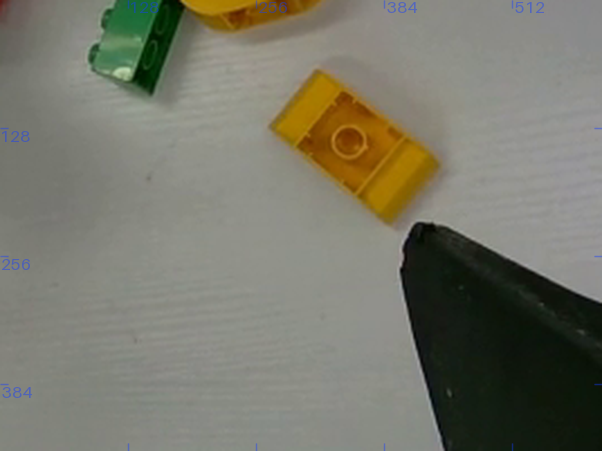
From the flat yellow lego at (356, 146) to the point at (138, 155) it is 9.4 centimeters.
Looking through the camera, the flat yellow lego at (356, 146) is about 35.8 centimeters away.
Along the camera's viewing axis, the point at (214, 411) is 37.3 centimeters out.
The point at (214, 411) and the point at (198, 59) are 14.8 centimeters apart.
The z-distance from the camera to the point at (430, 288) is 14.3 centimeters.
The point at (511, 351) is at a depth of 11.4 centimeters.
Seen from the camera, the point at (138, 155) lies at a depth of 38.0 centimeters.
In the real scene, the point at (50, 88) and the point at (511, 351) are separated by 31.4 centimeters, point to point.
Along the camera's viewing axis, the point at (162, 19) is 36.1 centimeters out.
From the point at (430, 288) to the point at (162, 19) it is 25.0 centimeters.
